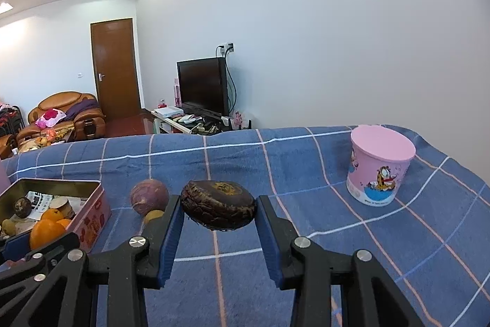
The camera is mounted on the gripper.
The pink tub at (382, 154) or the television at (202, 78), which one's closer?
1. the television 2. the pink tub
2

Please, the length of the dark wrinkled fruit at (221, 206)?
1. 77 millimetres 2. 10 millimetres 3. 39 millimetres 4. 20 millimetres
3

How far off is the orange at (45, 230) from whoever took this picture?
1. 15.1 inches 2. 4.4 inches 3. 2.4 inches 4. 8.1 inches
2

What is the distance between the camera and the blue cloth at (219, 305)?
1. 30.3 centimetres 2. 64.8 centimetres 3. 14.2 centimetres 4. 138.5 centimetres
3

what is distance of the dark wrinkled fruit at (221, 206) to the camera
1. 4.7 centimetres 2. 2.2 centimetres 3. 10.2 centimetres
3

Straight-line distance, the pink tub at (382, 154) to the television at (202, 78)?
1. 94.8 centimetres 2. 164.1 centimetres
2

